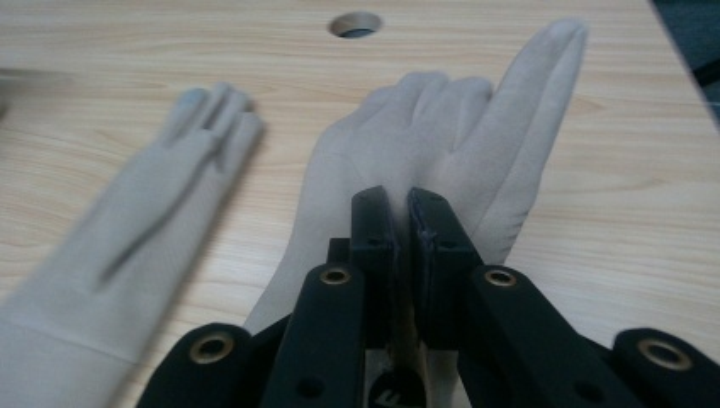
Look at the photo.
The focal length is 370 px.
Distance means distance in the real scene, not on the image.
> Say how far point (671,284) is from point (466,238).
~15.1 centimetres.
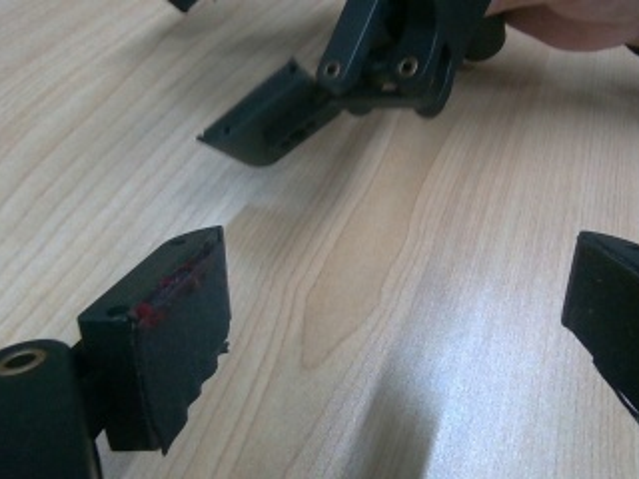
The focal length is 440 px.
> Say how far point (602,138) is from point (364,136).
~12.7 centimetres.
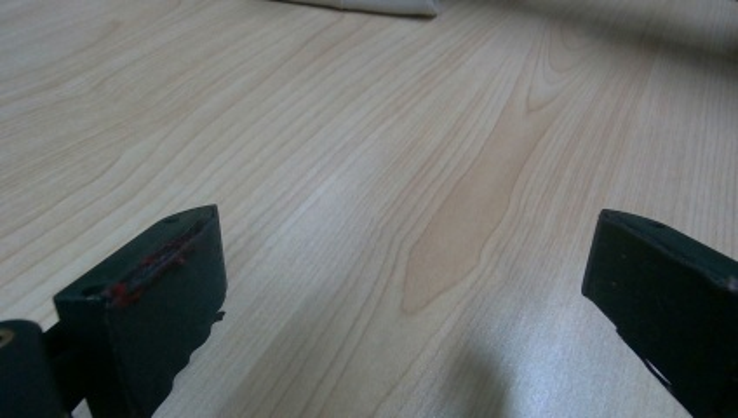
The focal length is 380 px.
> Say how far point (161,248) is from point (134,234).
~8.2 centimetres.
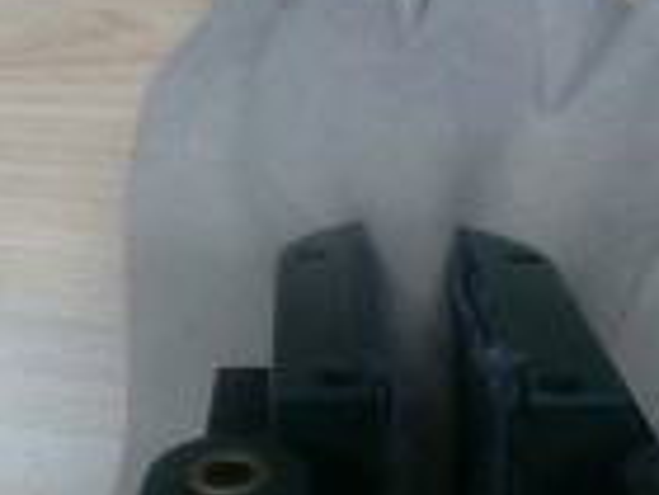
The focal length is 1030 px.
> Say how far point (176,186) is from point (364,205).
~3.4 centimetres.
